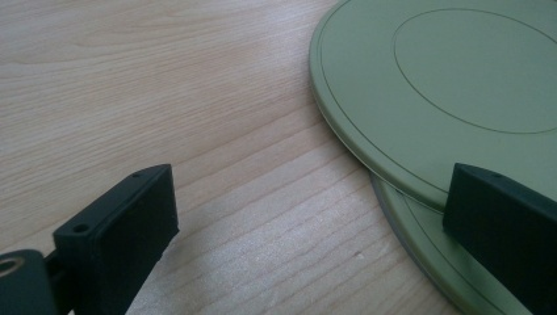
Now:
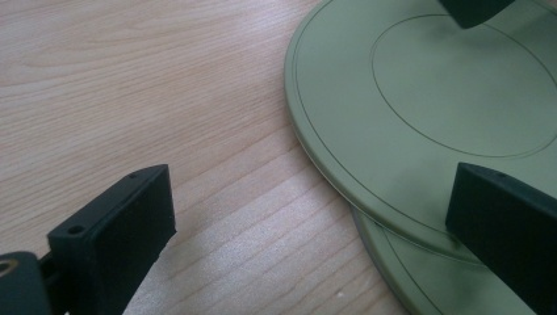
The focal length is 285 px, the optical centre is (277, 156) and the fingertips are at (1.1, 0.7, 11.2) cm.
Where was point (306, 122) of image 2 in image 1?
[332, 101]
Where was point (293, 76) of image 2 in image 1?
[318, 61]
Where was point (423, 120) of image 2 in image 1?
[446, 98]
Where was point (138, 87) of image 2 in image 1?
[175, 65]
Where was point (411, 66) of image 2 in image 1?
[435, 50]
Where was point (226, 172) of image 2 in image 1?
[252, 141]
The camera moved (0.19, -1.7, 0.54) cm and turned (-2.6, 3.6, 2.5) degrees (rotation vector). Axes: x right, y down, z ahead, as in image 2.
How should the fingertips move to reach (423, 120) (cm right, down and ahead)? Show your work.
Match in image 1: (446, 98)
Lens distortion: small
Without the rotation = (446, 98) rotated by (2.6, -3.6, -2.5) degrees = (421, 80)
Disparity in y = 80 - 120 = -40 px
Pixels from centre = 80 - 156 = -76 px
Depth = (focal length * move down - pixels from centre * move ahead) / disparity = (285 * (-1.7) - (-76) * 0.54) / (-40) = (-484.5 - (-41.04)) / (-40) = -443.46 / (-40) = 11.1 cm
Right of the camera = (x - centre x) * depth / focal length = (423 - 277) * 11.1 / 285 = 5.7 cm
Down from the camera = (y - centre y) * depth / focal length = (120 - 156) * 11.1 / 285 = -1.4 cm
Offset = (right, down, depth) - fingertips = (5.7, -1.4, 11.1) - (1.1, 0.7, 11.2) = (4.6, -2.1, -0.1) cm
If I closed now, would that point be between the fingertips? no
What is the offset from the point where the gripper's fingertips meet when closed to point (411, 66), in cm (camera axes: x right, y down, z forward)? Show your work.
Match in image 1: (435, 50)
Lens distortion: small
Without the rotation = (435, 50) rotated by (2.6, -3.6, -2.5) degrees = (410, 32)
Disparity in y = 32 - 66 = -34 px
Pixels from centre = 32 - 156 = -124 px
Depth = (focal length * move down - pixels from centre * move ahead) / disparity = (285 * (-1.7) - (-124) * 0.54) / (-34) = (-484.5 - (-66.96)) / (-34) = -417.54 / (-34) = 12.3 cm
Right of the camera = (x - centre x) * depth / focal length = (411 - 277) * 12.3 / 285 = 5.8 cm
Down from the camera = (y - centre y) * depth / focal length = (66 - 156) * 12.3 / 285 = -3.9 cm
Offset = (right, down, depth) - fingertips = (5.8, -3.9, 12.3) - (1.1, 0.7, 11.2) = (4.7, -4.6, 1.1) cm
If I closed now, would that point be between the fingertips? no
